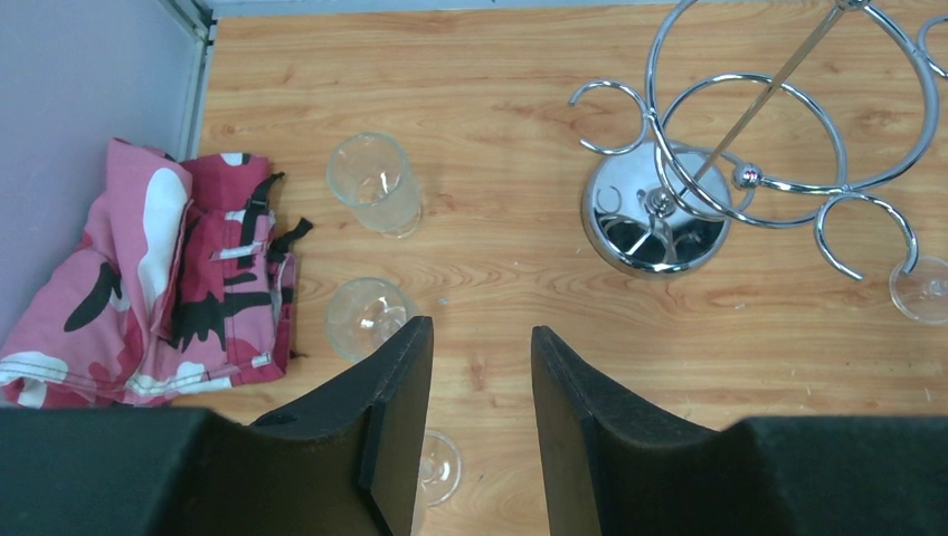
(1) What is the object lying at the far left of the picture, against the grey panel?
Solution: It is a folded pink cloth with a black and white camouflage-like pattern.
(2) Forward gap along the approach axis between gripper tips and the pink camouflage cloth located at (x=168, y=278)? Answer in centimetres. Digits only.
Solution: 18.9
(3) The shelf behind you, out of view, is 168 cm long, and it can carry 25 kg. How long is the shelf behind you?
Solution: The shelf behind me is 168 cm long.
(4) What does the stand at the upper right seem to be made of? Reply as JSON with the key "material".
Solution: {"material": "shiny metal"}
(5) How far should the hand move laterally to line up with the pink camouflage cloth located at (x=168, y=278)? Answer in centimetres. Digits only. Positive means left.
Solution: 28.9
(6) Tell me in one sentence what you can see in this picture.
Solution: A wood-grain surface holds several clear glasses, a shiny metal stand with curved rings and a folded pink patterned cloth, with my black gripper fingers at the bottom.
